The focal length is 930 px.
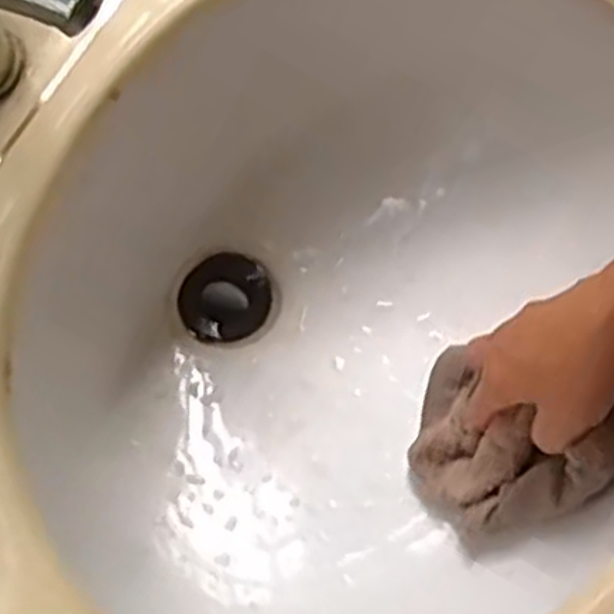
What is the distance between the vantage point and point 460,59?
1.961ft

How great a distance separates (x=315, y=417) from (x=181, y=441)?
84 millimetres

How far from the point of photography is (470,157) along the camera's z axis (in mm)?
602

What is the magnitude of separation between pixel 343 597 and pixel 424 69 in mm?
335

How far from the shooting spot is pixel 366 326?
602 millimetres

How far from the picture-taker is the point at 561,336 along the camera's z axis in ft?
1.38

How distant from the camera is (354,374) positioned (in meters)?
0.59

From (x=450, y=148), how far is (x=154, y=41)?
0.718 ft

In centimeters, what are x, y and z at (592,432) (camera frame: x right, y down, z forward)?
(13.6, 6.0, 43.8)

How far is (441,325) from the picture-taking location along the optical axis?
1.933 ft

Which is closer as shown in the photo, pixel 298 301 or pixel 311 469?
pixel 311 469

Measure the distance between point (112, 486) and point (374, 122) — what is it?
28.9 cm

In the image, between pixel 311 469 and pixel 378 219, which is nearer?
pixel 311 469

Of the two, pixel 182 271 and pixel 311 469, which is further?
pixel 182 271

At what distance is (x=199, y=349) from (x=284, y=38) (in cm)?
21.5

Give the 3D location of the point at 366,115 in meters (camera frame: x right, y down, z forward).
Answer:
(0.040, -0.129, 0.624)

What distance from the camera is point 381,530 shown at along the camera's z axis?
534 millimetres

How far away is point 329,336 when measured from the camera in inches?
23.83

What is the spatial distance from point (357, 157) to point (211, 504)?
0.814 feet

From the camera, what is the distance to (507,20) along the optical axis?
57.8cm

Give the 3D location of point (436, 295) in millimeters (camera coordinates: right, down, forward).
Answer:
(84, -7, 597)
